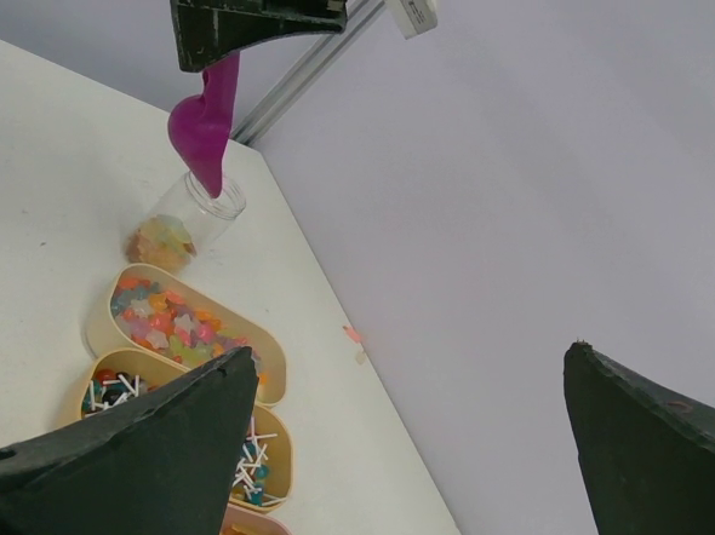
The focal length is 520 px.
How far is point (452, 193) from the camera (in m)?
0.76
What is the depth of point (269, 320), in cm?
65.9
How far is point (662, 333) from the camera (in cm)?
61.0
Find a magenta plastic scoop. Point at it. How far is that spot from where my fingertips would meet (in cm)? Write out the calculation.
Where the fingertips would meet: pixel (408, 357), depth ≈ 14.9 cm
Magenta plastic scoop: pixel (202, 114), depth ≈ 41.1 cm
Ahead = object depth - fingertip depth = 41.1 - 14.9 = 26.2 cm
Right of the fingertips ≈ -16.4 cm
Down from the fingertips ≈ -16.1 cm
Distance = √(ahead² + right² + down²) = √(26.2² + (-16.4)² + (-16.1)²) = 34.9 cm
